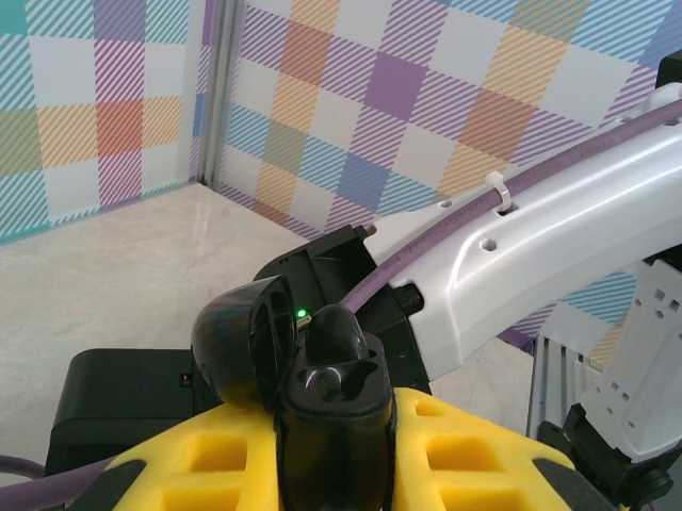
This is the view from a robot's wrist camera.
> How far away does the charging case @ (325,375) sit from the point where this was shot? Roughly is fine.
Around 8 centimetres.
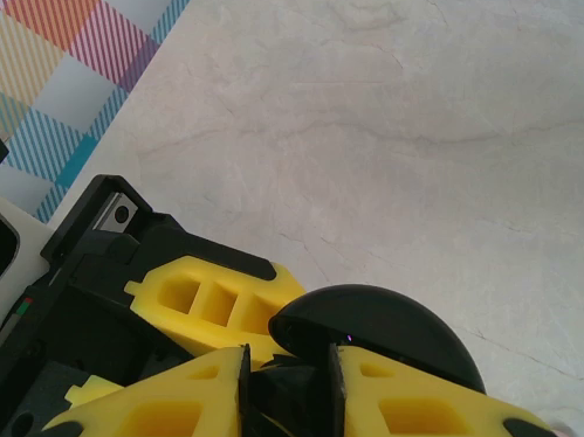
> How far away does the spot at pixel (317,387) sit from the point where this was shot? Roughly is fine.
Around 9 centimetres.
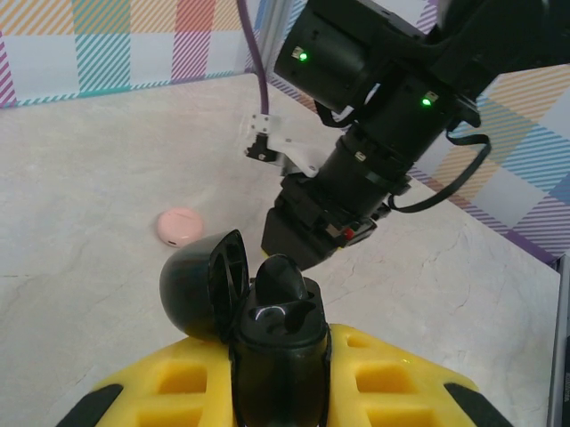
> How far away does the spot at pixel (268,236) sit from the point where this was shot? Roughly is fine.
Around 29 centimetres.
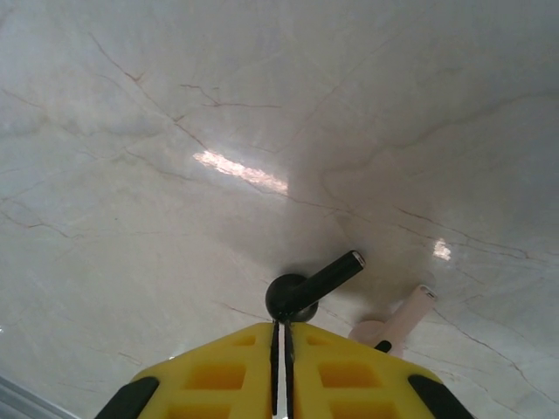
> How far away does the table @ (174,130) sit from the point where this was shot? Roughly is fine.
Around 9 centimetres.
